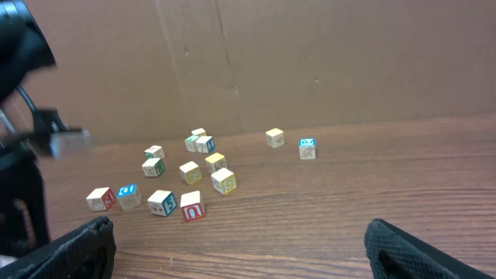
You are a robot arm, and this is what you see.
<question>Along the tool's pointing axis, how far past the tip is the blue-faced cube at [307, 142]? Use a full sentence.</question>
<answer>The approach depth from the fingertips to the blue-faced cube at [307, 142] is about 0.362 m.</answer>
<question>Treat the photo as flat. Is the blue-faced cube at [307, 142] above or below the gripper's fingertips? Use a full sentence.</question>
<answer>The blue-faced cube at [307, 142] appears above the gripper's fingertips in the photo.</answer>
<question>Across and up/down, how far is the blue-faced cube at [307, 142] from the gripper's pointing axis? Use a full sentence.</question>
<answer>It's 0.115 m right and 0.135 m down in the gripper's frame.</answer>
